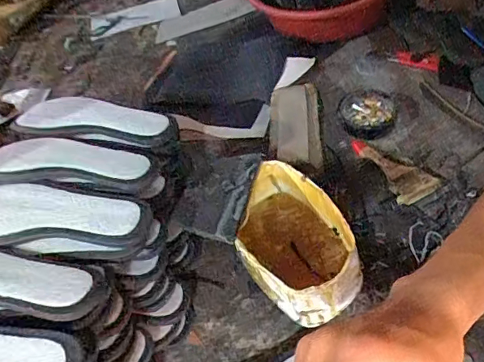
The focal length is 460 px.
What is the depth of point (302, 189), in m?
0.544
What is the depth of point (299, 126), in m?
0.781
